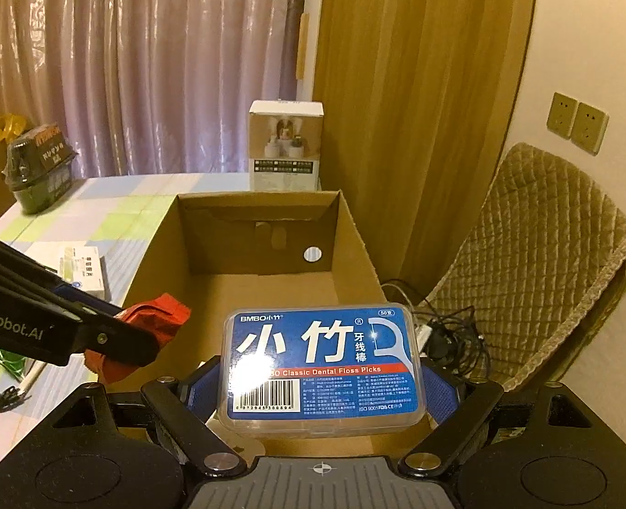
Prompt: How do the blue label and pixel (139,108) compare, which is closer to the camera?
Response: the blue label

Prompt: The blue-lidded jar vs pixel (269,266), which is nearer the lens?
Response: no blue-lidded jar in view

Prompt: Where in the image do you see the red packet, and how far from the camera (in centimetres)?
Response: (153,325), 16.1 cm

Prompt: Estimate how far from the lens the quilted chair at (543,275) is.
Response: around 54.1 cm

